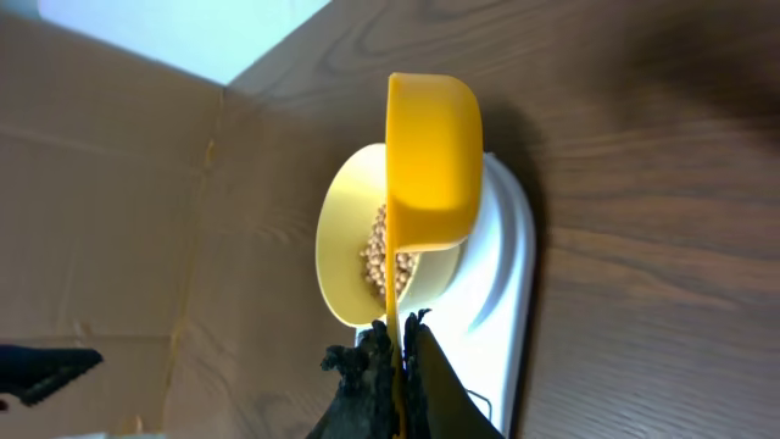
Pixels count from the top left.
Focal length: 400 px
* **lateral correction for the scoop at (433, 160):** right
* **the scoop at (433, 160) offset from the fingertips along pointing direction (mm):** 36
* **Gripper-view vertical move to the scoop at (433, 160):** up
